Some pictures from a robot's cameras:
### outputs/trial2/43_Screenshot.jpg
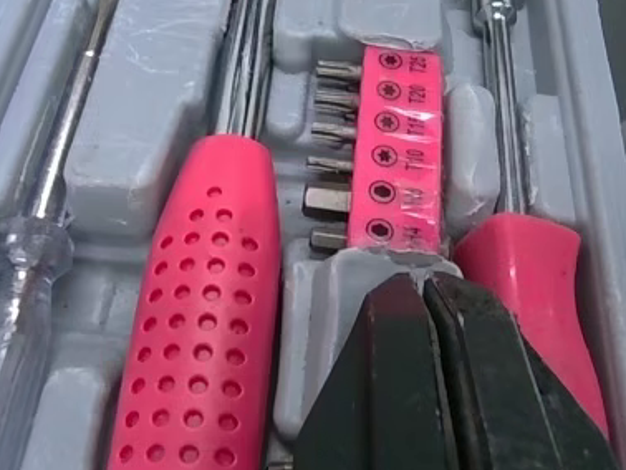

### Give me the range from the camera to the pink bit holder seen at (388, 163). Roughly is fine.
12 cm

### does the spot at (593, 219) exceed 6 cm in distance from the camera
yes

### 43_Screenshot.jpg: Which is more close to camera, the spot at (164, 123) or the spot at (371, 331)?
the spot at (371, 331)

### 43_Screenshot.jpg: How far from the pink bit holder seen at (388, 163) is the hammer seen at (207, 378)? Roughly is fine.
5 cm

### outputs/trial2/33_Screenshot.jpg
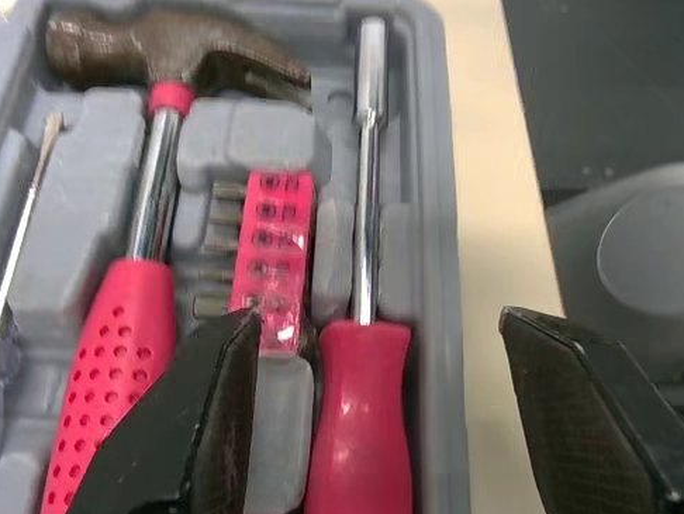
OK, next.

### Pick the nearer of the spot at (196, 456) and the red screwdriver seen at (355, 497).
the spot at (196, 456)

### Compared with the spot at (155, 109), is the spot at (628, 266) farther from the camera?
yes

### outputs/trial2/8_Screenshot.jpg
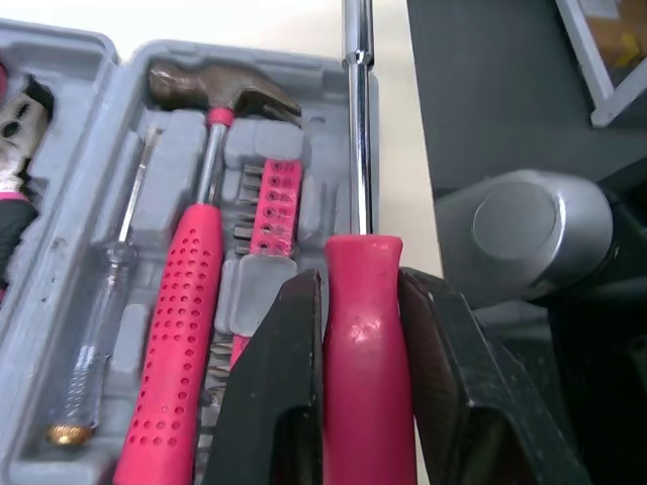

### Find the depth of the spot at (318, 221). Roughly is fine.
17 cm

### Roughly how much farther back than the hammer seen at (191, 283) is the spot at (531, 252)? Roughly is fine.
11 cm

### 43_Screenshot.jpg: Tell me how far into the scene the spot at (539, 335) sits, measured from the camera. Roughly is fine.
10 cm

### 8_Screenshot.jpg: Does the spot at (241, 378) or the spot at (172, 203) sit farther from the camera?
the spot at (172, 203)

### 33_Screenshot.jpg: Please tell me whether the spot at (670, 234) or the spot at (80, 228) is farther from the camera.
the spot at (670, 234)

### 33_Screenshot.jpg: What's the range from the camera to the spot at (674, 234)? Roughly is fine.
23 cm

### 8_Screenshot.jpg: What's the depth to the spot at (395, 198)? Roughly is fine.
19 cm

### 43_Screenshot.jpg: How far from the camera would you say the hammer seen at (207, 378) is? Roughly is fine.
9 cm

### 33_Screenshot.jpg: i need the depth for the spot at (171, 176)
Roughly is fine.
14 cm

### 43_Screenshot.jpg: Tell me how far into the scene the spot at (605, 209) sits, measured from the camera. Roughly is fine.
11 cm

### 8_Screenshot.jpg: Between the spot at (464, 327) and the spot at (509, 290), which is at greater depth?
the spot at (509, 290)

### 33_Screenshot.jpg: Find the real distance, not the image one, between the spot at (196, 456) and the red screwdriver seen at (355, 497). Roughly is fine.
5 cm

